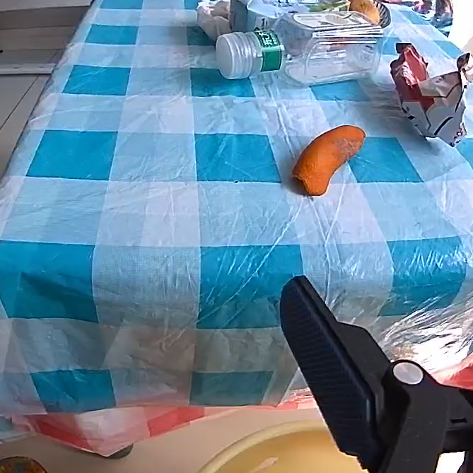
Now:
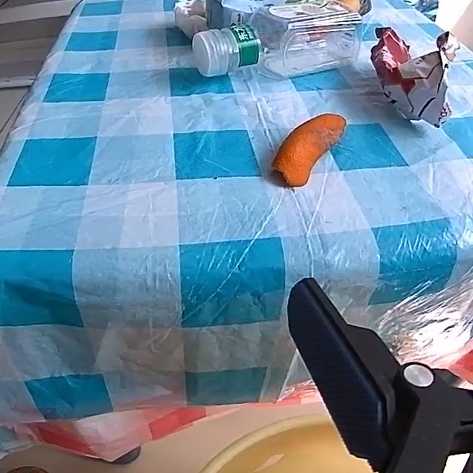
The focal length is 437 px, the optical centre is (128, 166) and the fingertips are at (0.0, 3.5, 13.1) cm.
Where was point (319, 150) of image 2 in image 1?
[338, 161]
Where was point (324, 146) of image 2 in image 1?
[343, 156]
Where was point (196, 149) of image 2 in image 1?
[218, 151]
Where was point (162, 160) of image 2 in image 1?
[183, 160]
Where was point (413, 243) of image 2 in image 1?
[426, 259]
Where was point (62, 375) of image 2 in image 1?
[69, 369]
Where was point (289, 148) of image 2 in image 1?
[310, 156]
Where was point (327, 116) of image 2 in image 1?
[347, 127]
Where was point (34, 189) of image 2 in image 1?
[53, 181]
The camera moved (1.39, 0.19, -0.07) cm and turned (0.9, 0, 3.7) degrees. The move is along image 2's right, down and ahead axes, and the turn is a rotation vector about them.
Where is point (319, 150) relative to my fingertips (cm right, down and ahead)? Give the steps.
Same point in image 1: (338, 161)
Lens distortion: too large to triangulate
Depth by eye ≈ 26.8 cm
Right of the camera ≈ 12.6 cm
Down from the camera ≈ -1.0 cm
Offset = (right, down, depth) - fingertips = (12.6, -1.0, 26.8) - (0.0, 3.5, 13.1) = (12.6, -4.5, 13.7) cm
Between the fingers? no
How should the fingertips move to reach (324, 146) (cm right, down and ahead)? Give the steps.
Same point in image 1: (343, 156)
Lens distortion: too large to triangulate
Depth by eye ≈ 27.1 cm
Right of the camera ≈ 13.1 cm
Down from the camera ≈ -1.4 cm
Offset = (right, down, depth) - fingertips = (13.1, -1.4, 27.1) - (0.0, 3.5, 13.1) = (13.1, -4.9, 14.0) cm
Between the fingers? no
